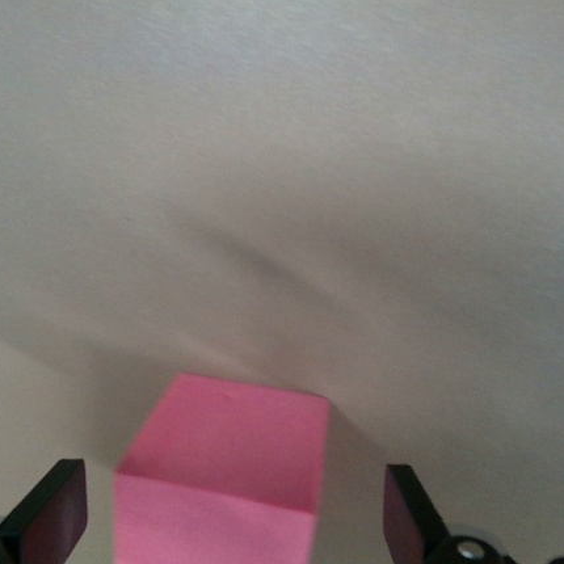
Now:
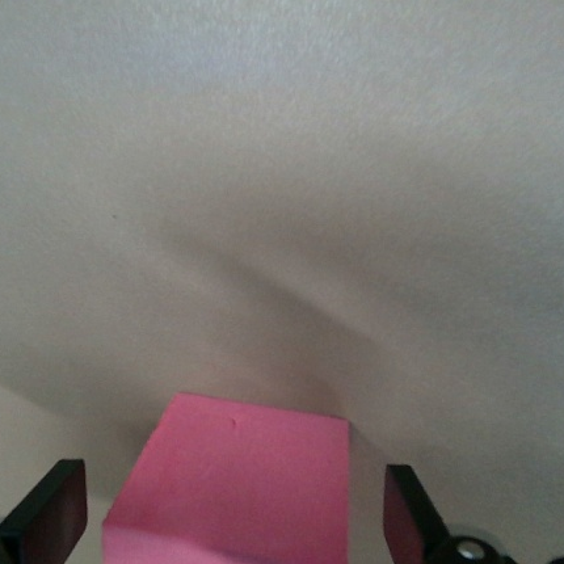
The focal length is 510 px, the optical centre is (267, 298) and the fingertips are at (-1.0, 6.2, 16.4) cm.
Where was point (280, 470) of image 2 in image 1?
[267, 437]
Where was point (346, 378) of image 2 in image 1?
[332, 362]
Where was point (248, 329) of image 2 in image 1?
[246, 314]
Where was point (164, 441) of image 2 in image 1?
[167, 410]
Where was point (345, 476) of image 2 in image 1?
[325, 446]
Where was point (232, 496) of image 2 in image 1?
[225, 456]
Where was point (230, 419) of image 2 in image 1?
[225, 395]
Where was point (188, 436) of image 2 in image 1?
[188, 407]
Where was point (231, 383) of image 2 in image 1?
[228, 363]
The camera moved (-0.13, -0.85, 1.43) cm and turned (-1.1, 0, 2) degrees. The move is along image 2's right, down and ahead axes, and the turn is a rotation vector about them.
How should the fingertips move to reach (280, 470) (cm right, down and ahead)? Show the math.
In image 1: (267, 437)
Lens distortion: small
With the camera's turn undone = (267, 437) rotated by (1.1, 0, -2) degrees = (272, 426)
Disparity in y = 426 - 470 = -44 px
Pixels from centre = 426 - 298 = 128 px
Depth = (focal length × move down - pixels from centre × move ahead) / disparity = (510 × (-0.85) - 128 × 1.43) / (-44) = (-433.5 - 183.04) / (-44) = -616.54 / (-44) = 14.0 cm
Right of the camera = (x - centre x) × depth / focal length = (280 - 267) × 14.0 / 510 = 0.4 cm
Down from the camera = (y - centre y) × depth / focal length = (470 - 298) × 14.0 / 510 = 4.7 cm
Offset = (right, down, depth) - fingertips = (0.4, 4.7, 14.0) - (-1.0, 6.2, 16.4) = (1.4, -1.5, -2.4) cm
Would closing now pinch that exact spot? maybe
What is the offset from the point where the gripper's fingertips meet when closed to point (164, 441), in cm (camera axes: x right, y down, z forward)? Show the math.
In image 1: (167, 410)
Lens distortion: small
With the camera's turn undone = (167, 410) rotated by (1.1, 0, -2) degrees = (171, 403)
Disparity in y = 403 - 441 = -38 px
Pixels from centre = 403 - 298 = 105 px
Depth = (focal length × move down - pixels from centre × move ahead) / disparity = (510 × (-0.85) - 105 × 1.43) / (-38) = (-433.5 - 150.15) / (-38) = -583.65 / (-38) = 15.4 cm
Right of the camera = (x - centre x) × depth / focal length = (164 - 267) × 15.4 / 510 = -3.1 cm
Down from the camera = (y - centre y) × depth / focal length = (441 - 298) × 15.4 / 510 = 4.3 cm
Offset = (right, down, depth) - fingertips = (-3.1, 4.3, 15.4) - (-1.0, 6.2, 16.4) = (-2.1, -1.9, -1.0) cm
Would closing now pinch that exact spot? no
